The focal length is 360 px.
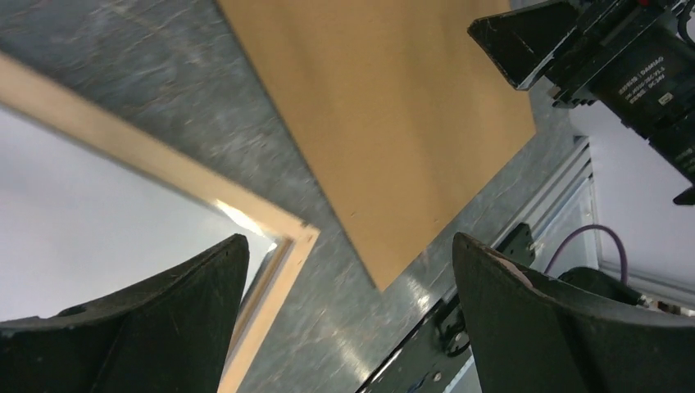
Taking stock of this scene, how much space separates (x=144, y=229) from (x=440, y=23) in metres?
0.309

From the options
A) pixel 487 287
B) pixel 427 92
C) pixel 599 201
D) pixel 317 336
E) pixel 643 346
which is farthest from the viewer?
pixel 599 201

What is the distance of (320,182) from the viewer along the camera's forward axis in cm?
29.0

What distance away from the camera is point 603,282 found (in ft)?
1.176

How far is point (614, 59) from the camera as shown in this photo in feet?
0.797

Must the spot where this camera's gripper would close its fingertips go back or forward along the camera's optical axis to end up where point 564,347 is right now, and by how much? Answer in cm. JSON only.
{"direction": "back", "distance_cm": 7.9}

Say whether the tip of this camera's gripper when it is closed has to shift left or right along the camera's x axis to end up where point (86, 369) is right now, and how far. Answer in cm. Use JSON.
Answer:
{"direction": "left", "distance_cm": 4.3}

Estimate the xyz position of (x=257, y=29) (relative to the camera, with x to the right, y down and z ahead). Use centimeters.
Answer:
(-6.5, -11.5, 24.0)

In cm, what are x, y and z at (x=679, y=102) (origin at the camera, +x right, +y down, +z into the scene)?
(20.9, -6.1, 22.6)

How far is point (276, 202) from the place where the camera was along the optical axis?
27.2cm

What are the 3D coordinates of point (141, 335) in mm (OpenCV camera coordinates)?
(-44, 29, 73)

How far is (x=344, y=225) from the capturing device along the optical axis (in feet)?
1.022

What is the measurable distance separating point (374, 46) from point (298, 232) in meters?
0.168

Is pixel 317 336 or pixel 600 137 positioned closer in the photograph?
pixel 317 336

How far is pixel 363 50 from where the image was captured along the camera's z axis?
0.294 m

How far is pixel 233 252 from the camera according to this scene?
12.9 centimetres

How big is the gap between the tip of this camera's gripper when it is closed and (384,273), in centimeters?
21.0

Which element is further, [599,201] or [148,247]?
[599,201]

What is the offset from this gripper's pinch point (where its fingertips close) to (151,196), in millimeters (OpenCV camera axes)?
(-125, -19, 72)

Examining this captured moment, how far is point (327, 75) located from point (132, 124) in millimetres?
141

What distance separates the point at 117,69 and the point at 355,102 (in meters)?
0.168

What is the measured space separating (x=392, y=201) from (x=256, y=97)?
158mm

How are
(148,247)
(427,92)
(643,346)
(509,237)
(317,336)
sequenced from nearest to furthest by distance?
(643,346) < (148,247) < (317,336) < (427,92) < (509,237)

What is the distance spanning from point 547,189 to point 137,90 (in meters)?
0.522

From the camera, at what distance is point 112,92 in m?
0.201

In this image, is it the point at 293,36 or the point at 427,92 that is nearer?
the point at 293,36

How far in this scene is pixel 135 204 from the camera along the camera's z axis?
0.713 feet
